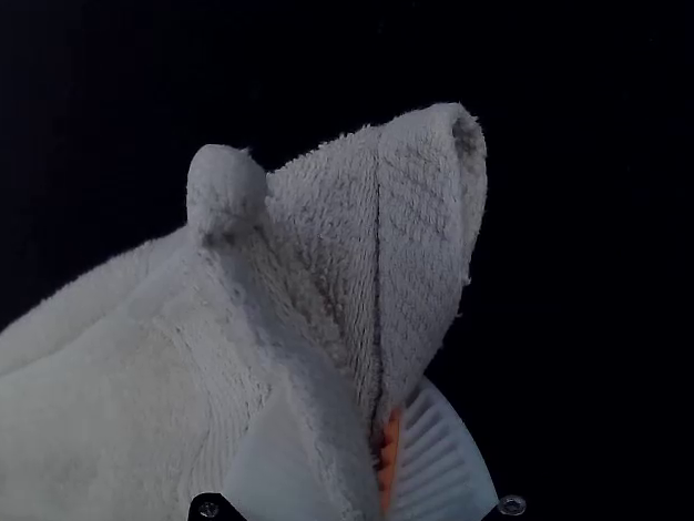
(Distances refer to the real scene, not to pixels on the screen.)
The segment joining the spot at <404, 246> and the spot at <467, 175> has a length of 21 millimetres.
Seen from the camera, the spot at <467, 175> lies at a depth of 132 millimetres.
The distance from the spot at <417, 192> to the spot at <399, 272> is 18 millimetres.
